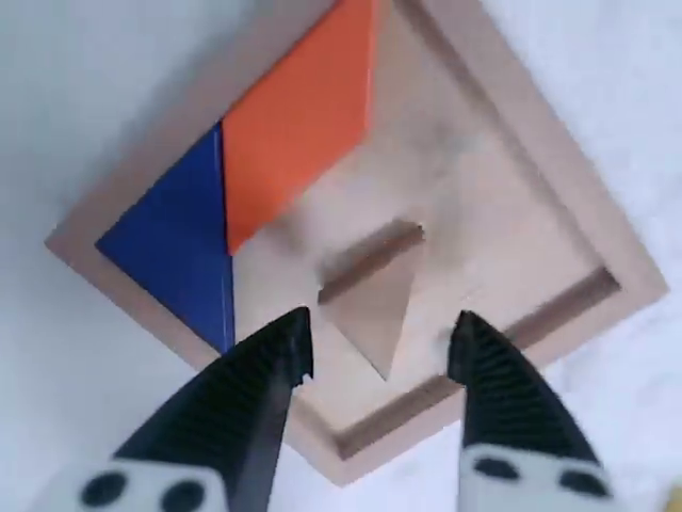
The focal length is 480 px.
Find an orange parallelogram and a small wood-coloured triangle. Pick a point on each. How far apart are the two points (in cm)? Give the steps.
Orange parallelogram: pixel (305, 139), depth ≈ 11.4 cm
Small wood-coloured triangle: pixel (372, 305), depth ≈ 13.4 cm
Offset in the image plane ≈ 4.5 cm
Depth offset = 13.4 - 11.4 = 2.0 cm
Distance = √(offset in the image plane² + depth offset²) = √(4.5² + 2.0²) = 4.9 cm
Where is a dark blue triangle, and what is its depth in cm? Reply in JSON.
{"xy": [176, 246], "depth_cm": 12.6}
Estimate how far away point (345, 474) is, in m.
0.164
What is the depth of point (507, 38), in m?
0.108
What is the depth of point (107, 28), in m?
0.109
